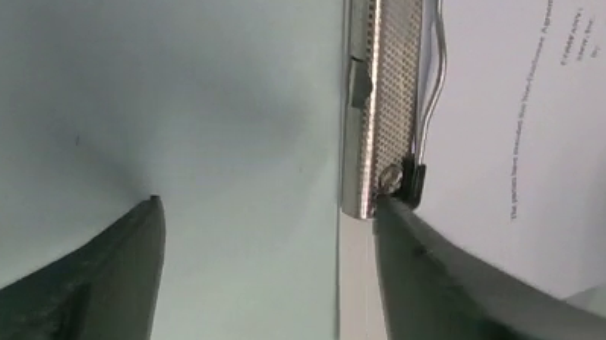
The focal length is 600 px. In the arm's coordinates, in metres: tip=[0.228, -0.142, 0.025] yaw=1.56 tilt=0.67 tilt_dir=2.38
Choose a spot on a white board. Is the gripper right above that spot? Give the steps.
White board: at (365, 269)
Spot straight below the gripper: (238, 186)
Offset right in the image ≈ 0.044 m
Offset up in the image ≈ -0.043 m
Image right, in the arm's axes = (cos(yaw), sin(yaw)) = (cos(1.56), sin(1.56)) = (0.011, 1.000)
Image up, in the arm's axes = (-sin(yaw), cos(yaw)) = (-1.000, 0.011)
Move = offset right * image right + offset up * image up = 0.044 * (0.011, 1.000) + (-0.043) * (-1.000, 0.011) = (0.043, 0.044) m
Target = tip + move = (0.228, -0.142) + (0.043, 0.044) = (0.271, -0.098) m
Length of the move = sqrt(0.043^2 + 0.044^2) = 0.062 m
Lined up (within 0.02 m)? 0.062 >= 0.02, so no
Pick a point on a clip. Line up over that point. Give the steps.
Clip: at (389, 50)
Spot straight below the gripper: (238, 186)
Offset right in the image ≈ 0.042 m
Offset up in the image ≈ 0.033 m
Image right, in the arm's axes = (cos(yaw), sin(yaw)) = (cos(1.56), sin(1.56)) = (0.011, 1.000)
Image up, in the arm's axes = (-sin(yaw), cos(yaw)) = (-1.000, 0.011)
Move = offset right * image right + offset up * image up = 0.042 * (0.011, 1.000) + 0.033 * (-1.000, 0.011) = (-0.033, 0.042) m
Target = tip + move = (0.228, -0.142) + (-0.033, 0.042) = (0.195, -0.100) m
Length of the move = sqrt((-0.033)^2 + 0.042^2) = 0.053 m
Already lined up (within 0.02 m)? 0.053 >= 0.02, so no
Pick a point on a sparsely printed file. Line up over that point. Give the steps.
Sparsely printed file: at (588, 2)
Spot straight below the gripper: (238, 186)
Offset right in the image ≈ 0.133 m
Offset up in the image ≈ 0.036 m
Image right, in the arm's axes = (cos(yaw), sin(yaw)) = (cos(1.56), sin(1.56)) = (0.011, 1.000)
Image up, in the arm's axes = (-sin(yaw), cos(yaw)) = (-1.000, 0.011)
Move = offset right * image right + offset up * image up = 0.133 * (0.011, 1.000) + 0.036 * (-1.000, 0.011) = (-0.035, 0.133) m
Target = tip + move = (0.228, -0.142) + (-0.035, 0.133) = (0.193, -0.009) m
Length of the move = sqrt((-0.035)^2 + 0.133^2) = 0.138 m
Already lined up (within 0.02 m)? 0.138 >= 0.02, so no
